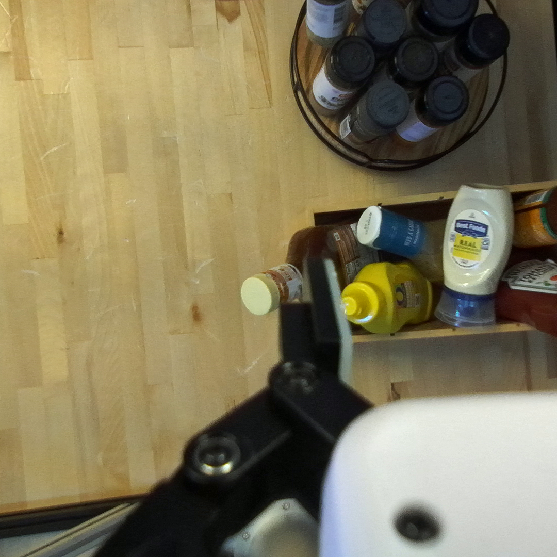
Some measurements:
### If you measured both the jar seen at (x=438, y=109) and the mayonnaise bottle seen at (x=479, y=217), which would turn out narrower?
jar

### In this photo, with respect to the round tray seen at (x=387, y=153), does the mayonnaise bottle appear left or right?
right

### Picture-wise, does getting the jar to the mayonnaise bottle require moving it down or up?
down

